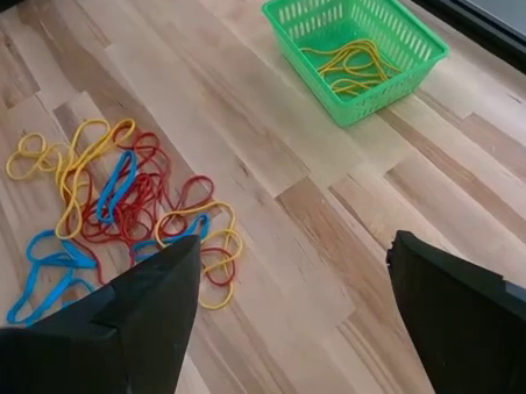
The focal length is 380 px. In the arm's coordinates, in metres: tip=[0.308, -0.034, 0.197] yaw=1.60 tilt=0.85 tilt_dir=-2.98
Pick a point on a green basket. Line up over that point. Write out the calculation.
Green basket: at (340, 9)
Spot straight below the gripper: (318, 332)
Error right in the image ≈ 0.048 m
Error up in the image ≈ 0.334 m
Image right, in the arm's axes = (cos(yaw), sin(yaw)) = (cos(1.60), sin(1.60)) = (-0.029, 1.000)
Image up, in the arm's axes = (-sin(yaw), cos(yaw)) = (-1.000, -0.029)
Move = error right × image right + error up × image up = 0.048 × (-0.029, 1.000) + 0.334 × (-1.000, -0.029) = (-0.335, 0.038) m
New position = tip + move = (0.308, -0.034) + (-0.335, 0.038) = (-0.027, 0.004) m
Distance to move = √((-0.335)² + 0.038²) = 0.337 m
Lined up to begin with (within 0.02 m)? 0.337 ≥ 0.02, so no
